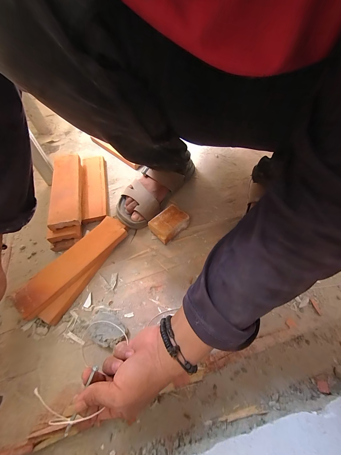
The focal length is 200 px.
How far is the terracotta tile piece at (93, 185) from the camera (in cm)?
52.9
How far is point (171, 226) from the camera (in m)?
0.421
